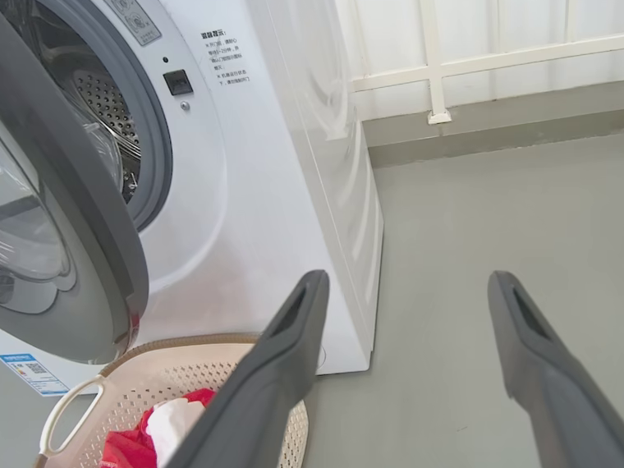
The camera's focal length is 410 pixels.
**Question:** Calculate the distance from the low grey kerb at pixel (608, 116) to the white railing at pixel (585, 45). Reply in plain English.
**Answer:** 23.3 centimeters

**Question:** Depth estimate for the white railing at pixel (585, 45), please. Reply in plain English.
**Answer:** I'd say 112.4 centimeters.

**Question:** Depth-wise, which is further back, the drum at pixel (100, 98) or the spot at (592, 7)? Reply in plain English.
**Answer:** The spot at (592, 7) is farther.

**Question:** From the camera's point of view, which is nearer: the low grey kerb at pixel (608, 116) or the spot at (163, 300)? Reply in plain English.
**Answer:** The spot at (163, 300), I think.

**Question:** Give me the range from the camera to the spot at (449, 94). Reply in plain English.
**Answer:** I'd estimate 144.6 centimeters.

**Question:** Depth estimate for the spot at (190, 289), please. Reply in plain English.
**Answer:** Its depth is about 60.3 centimeters.

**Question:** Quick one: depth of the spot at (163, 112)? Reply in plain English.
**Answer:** The spot at (163, 112) sits about 48.7 centimeters away.

